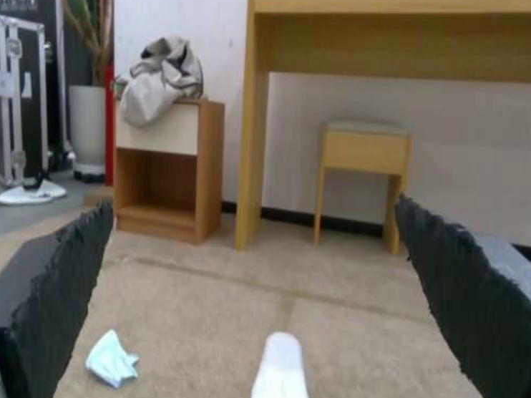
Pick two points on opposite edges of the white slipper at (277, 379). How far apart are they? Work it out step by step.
Real span ≈ 9.9 cm
Opposite edges: (255, 379), (304, 379)
Span in pixels = 304 - 255 = 49 px
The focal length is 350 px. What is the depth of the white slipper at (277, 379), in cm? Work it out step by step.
Distance from the camera = focal length * real span / span in pixels = 350 * 9.9 / 49 = 70.7 cm
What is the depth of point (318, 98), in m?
1.666
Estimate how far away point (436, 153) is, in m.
1.548
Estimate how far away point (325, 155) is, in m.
1.430
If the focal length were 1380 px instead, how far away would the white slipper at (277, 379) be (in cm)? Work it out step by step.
Distance from the camera = focal length * real span / span in pixels = 1380 * 9.9 / 49 = 278.8 cm
